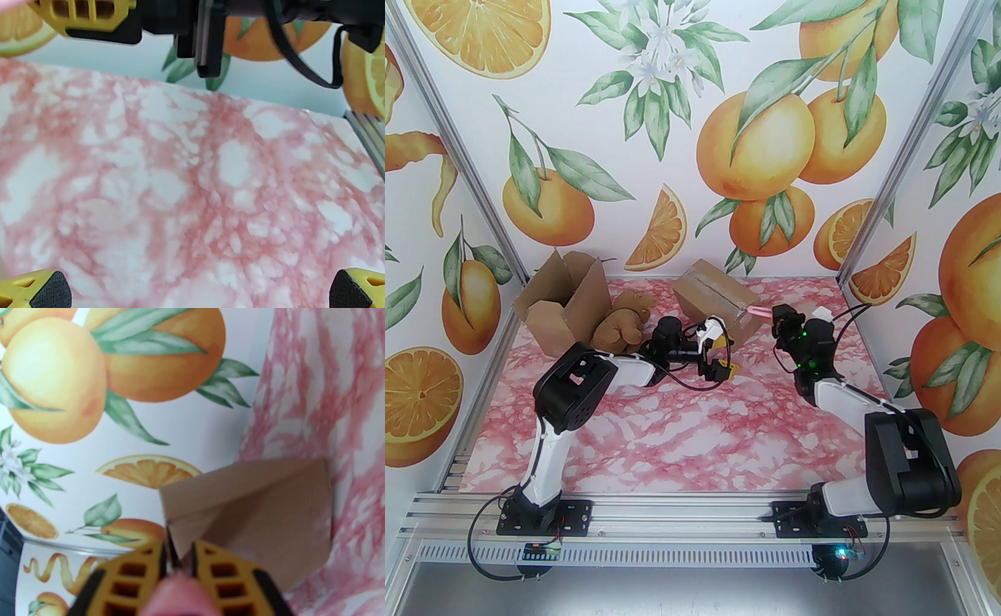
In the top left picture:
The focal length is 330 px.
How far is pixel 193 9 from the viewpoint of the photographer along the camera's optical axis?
134mm

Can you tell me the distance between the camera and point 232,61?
542 mm

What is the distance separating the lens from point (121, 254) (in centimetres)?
25.4

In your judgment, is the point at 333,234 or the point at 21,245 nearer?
the point at 21,245

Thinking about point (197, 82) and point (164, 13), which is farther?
point (197, 82)

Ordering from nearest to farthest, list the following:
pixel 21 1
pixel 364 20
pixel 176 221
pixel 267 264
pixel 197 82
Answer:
pixel 21 1
pixel 364 20
pixel 267 264
pixel 176 221
pixel 197 82

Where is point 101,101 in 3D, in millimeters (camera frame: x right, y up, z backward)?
(-124, 69, -435)

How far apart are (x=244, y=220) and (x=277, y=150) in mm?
142

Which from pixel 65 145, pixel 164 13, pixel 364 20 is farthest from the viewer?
pixel 65 145

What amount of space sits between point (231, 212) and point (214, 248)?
4.9 centimetres

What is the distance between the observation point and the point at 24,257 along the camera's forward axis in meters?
0.227

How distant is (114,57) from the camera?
0.544 metres

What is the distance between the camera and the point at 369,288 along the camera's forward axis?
0.246 ft

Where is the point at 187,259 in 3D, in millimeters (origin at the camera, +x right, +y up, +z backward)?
(-4, -86, -263)

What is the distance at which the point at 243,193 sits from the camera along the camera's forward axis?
34.3 centimetres

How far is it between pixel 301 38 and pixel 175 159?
0.315 metres

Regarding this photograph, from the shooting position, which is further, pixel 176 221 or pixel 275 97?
pixel 275 97

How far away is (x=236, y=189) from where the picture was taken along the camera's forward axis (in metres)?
0.346

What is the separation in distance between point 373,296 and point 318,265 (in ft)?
0.741

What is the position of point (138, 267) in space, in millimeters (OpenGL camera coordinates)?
(-42, -89, -247)

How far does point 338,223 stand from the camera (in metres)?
0.326

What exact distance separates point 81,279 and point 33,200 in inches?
3.70

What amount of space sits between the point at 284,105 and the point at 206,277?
0.362 meters
